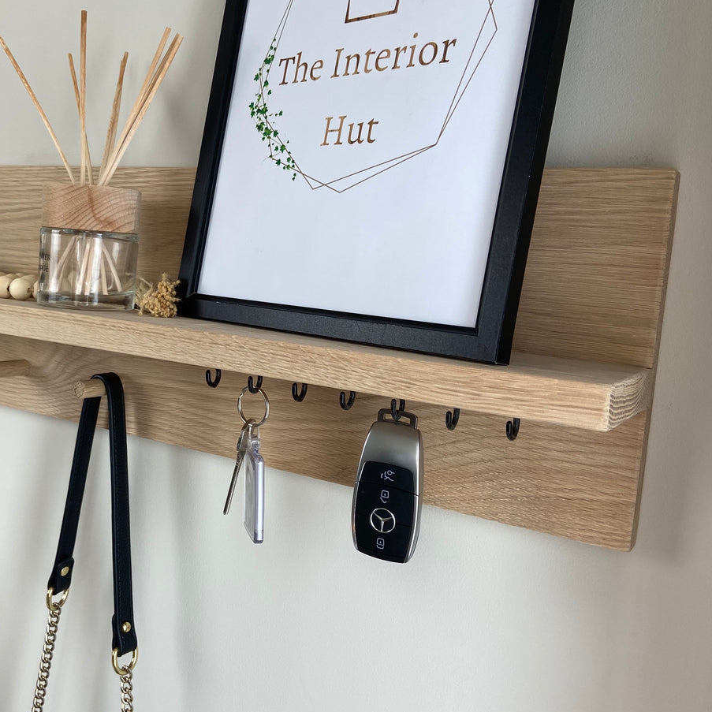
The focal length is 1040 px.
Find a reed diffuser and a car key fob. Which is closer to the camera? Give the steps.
Reed diffuser: at (90, 198), depth ≈ 68.2 cm
Car key fob: at (389, 488), depth ≈ 61.7 cm
Depths: 61.7 < 68.2
Answer: car key fob
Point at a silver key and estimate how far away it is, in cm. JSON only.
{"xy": [255, 490], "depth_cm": 65.0}
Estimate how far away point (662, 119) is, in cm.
60.5
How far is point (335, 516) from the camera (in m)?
0.723
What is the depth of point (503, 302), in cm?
54.8
